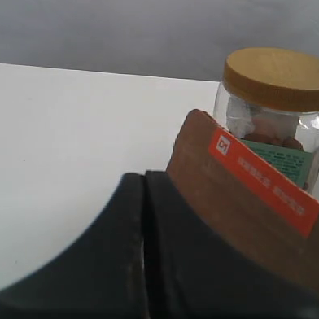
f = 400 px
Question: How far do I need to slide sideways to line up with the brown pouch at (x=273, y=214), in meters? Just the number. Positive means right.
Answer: 0.077

